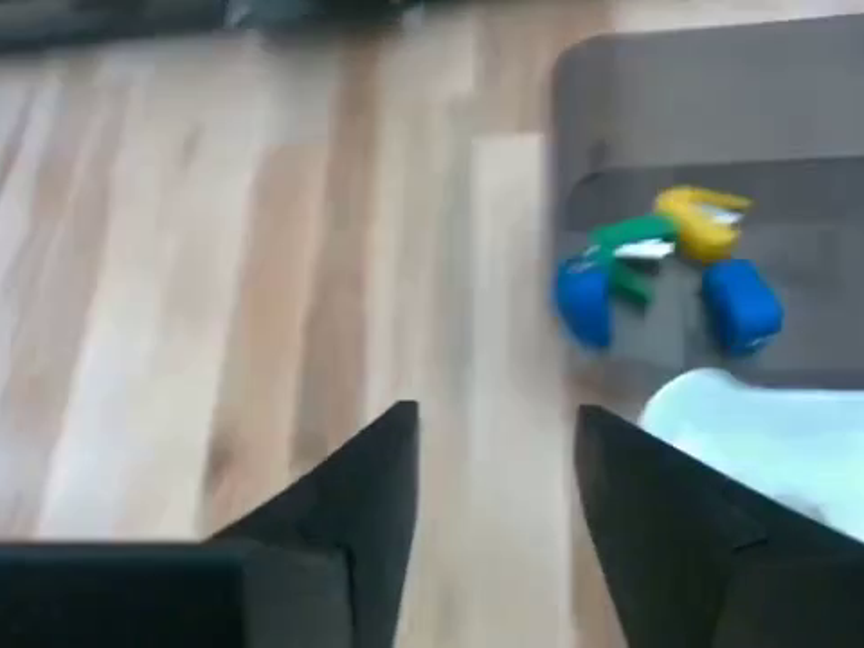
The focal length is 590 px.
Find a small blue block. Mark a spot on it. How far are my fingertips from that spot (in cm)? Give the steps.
Where the fingertips would meet: pixel (502, 425), depth: about 10.9 cm
Small blue block: pixel (744, 306), depth: about 24.2 cm
Forward = object depth - fingertip depth = 24.2 - 10.9 = 13.3 cm
Right of the fingertips: about 11.4 cm
Down from the fingertips: about -2.6 cm
Distance = sqrt(forward^2 + right^2 + down^2) = sqrt(13.3^2 + 11.4^2 + (-2.6)^2) = 17.7 cm
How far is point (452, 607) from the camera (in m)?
0.25
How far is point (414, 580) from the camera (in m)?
0.25
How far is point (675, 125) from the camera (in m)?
0.31
